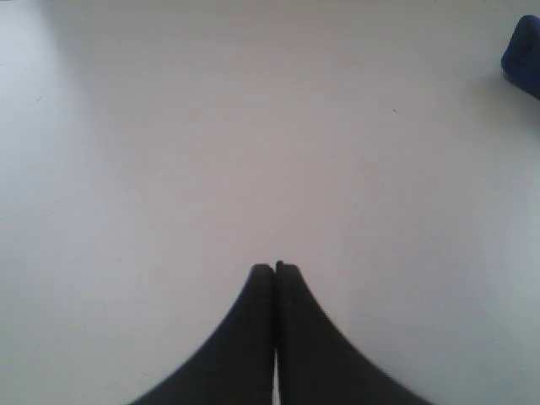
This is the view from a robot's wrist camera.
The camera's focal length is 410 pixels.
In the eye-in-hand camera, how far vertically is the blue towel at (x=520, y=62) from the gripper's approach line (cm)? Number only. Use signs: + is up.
3.8
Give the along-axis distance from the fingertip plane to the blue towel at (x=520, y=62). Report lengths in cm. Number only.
33.6
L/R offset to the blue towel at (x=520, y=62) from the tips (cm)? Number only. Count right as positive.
25.0
